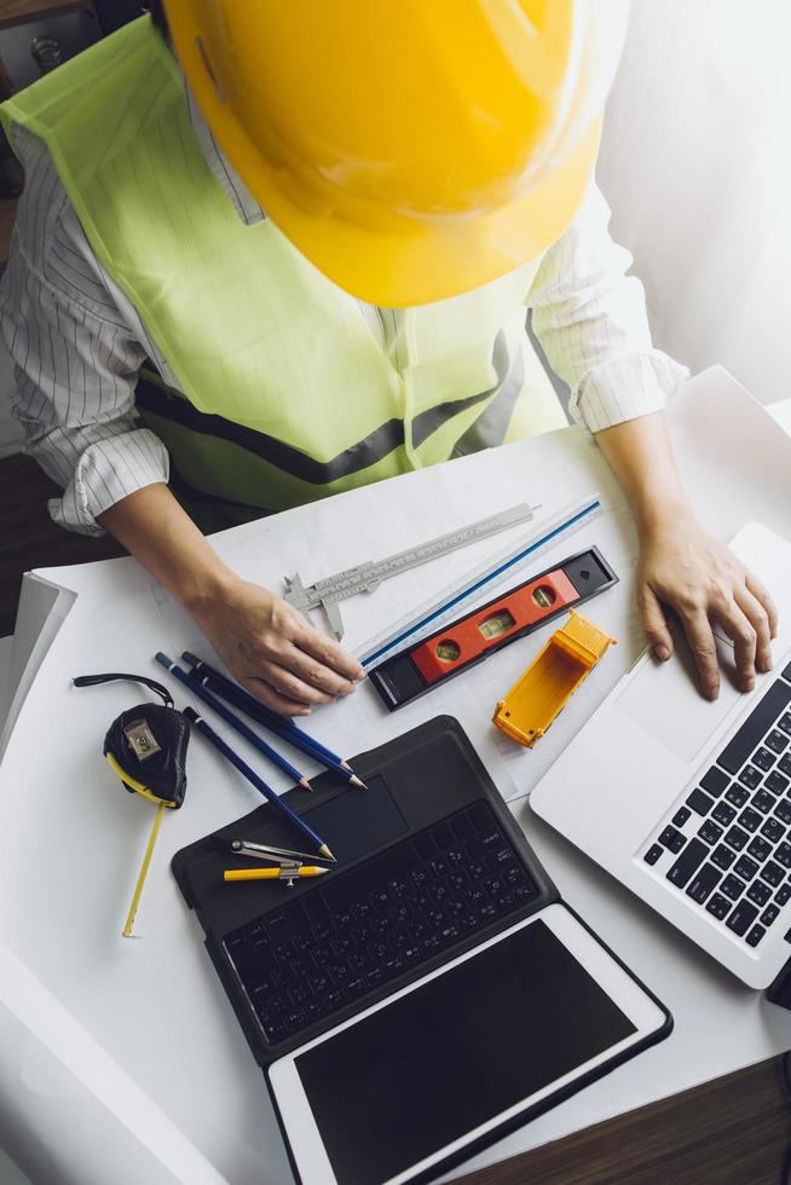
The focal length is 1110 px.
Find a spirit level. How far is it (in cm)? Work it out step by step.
Pixel: (490, 628)
Endpoints: (379, 693), (606, 562)
Span in pixels = √((606 − 379)² + (693 − 562)²) = 262 px
Real span ≈ 21.6 cm
Depth = focal length × real span / span in pixels = 1110 × 21.6 / 262 = 91.5 cm
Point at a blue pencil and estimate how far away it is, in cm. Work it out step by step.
Pixel: (269, 718)
Endpoints: (182, 655), (363, 784)
Span in pixels = √((363 − 182)² + (784 − 655)²) = 222 px
Real span ≈ 17.6 cm
Depth = focal length × real span / span in pixels = 1110 × 17.6 / 222 = 88.0 cm
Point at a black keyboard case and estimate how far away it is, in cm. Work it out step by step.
Pixel: (346, 825)
Endpoints: (205, 941), (484, 767)
Span in pixels = √((484 − 205)² + (941 − 767)²) = 329 px
Real span ≈ 25.2 cm
Depth = focal length × real span / span in pixels = 1110 × 25.2 / 329 = 85.0 cm
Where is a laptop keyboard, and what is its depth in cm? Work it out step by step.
Pixel: (379, 920)
Endpoints: (248, 993), (512, 848)
Span in pixels = √((512 − 248)² + (993 − 848)²) = 301 px
Real span ≈ 22.1 cm
Depth = focal length × real span / span in pixels = 1110 × 22.1 / 301 = 81.5 cm
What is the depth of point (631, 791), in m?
0.861
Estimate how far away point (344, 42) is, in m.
0.634
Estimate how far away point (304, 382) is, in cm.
95.5
